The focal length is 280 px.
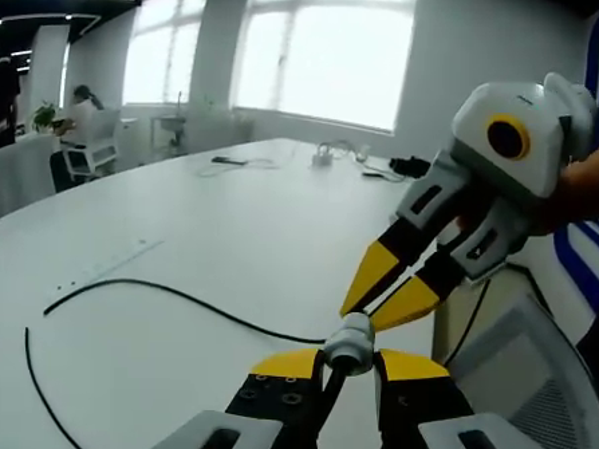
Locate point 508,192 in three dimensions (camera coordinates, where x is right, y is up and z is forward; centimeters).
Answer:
(13.0, 2.1, 14.2)

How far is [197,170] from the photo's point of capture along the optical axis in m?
1.127

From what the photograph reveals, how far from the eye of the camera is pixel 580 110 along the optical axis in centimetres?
8.8

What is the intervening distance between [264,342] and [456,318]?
1.644 m

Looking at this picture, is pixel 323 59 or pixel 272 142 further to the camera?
pixel 323 59

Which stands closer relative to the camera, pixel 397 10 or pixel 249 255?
pixel 249 255

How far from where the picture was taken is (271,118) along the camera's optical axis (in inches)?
105.97

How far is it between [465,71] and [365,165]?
1268 millimetres

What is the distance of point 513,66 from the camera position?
1.499 metres

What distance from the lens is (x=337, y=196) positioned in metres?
1.003

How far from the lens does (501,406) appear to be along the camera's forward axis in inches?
8.29

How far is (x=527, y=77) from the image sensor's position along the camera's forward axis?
57.83 inches

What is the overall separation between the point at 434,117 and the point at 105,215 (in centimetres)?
225.4

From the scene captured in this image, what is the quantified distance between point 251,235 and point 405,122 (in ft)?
6.377

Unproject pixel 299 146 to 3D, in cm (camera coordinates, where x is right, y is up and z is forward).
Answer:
(-0.9, 54.1, 193.4)

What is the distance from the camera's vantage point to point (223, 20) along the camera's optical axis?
2584mm

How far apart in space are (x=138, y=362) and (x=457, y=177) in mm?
414

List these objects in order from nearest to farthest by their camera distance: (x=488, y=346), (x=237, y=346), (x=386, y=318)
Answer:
(x=386, y=318) → (x=488, y=346) → (x=237, y=346)

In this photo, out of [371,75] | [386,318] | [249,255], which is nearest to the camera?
[386,318]

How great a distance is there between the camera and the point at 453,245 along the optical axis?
6.04 inches

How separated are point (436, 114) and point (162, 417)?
7.869ft

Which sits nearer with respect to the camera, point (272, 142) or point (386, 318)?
point (386, 318)

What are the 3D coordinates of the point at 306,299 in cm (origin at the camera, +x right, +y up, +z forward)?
(0.9, -12.9, 47.7)
